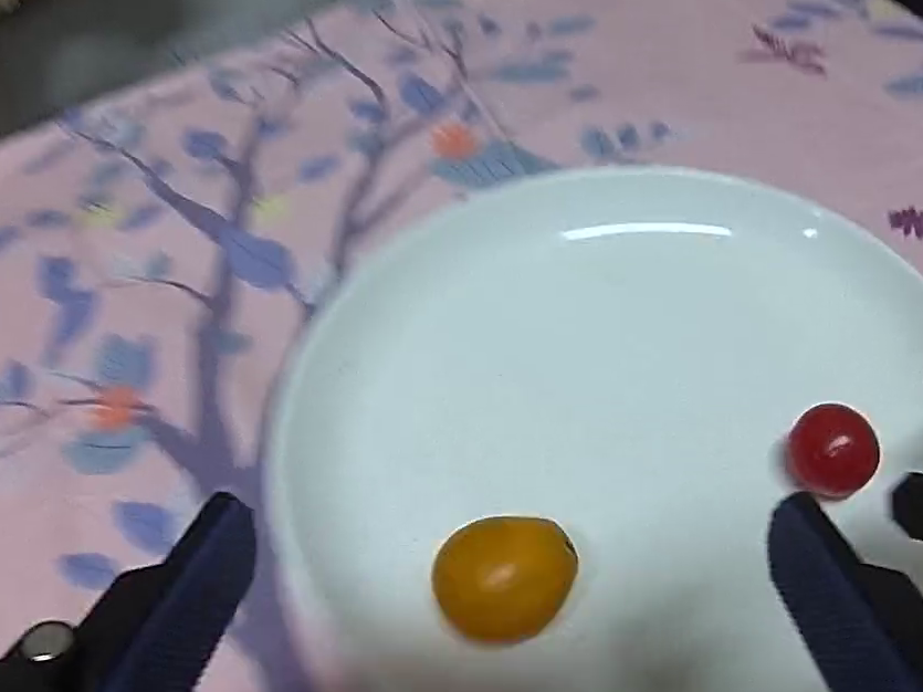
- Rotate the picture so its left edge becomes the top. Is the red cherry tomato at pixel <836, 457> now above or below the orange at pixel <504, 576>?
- below
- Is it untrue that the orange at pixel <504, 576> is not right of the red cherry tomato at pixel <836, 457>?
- no
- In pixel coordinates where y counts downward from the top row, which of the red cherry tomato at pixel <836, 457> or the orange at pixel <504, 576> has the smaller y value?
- the red cherry tomato
